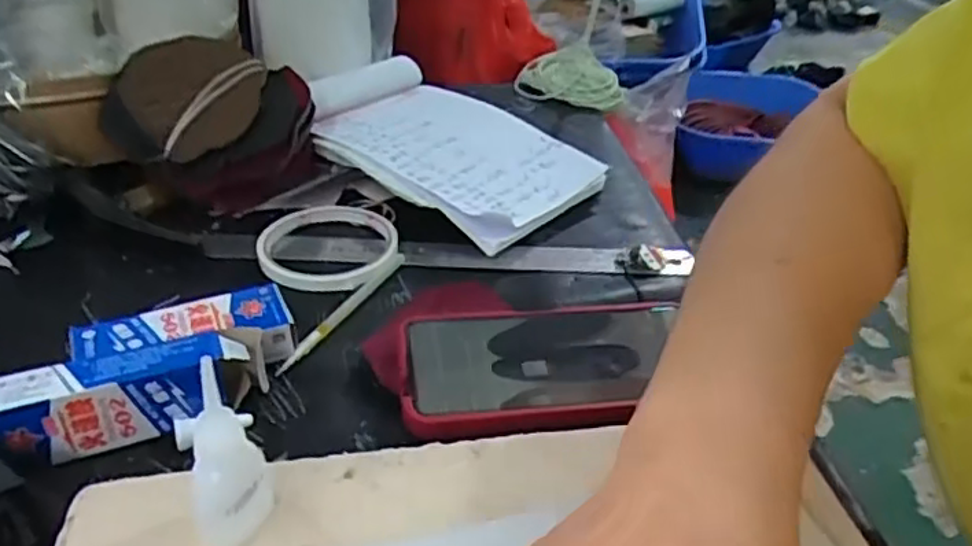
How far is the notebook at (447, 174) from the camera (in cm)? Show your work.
Opposite edges: (313, 126), (607, 172)
Physical span: about 21.7 cm
Span in the image = sqrt((607 - 313)^2 + (172 - 126)^2) = 298 px
Focal length: about 780 px
Depth = focal length * physical span / span in the image = 780 * 21.7 / 298 = 56.8 cm
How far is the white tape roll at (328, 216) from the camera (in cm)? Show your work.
Opposite edges: (256, 257), (398, 241)
Physical span: about 9.1 cm
Span in the image = sqrt((398 - 256)^2 + (257 - 241)^2) = 143 px
Depth = focal length * physical span / span in the image = 780 * 9.1 / 143 = 49.6 cm
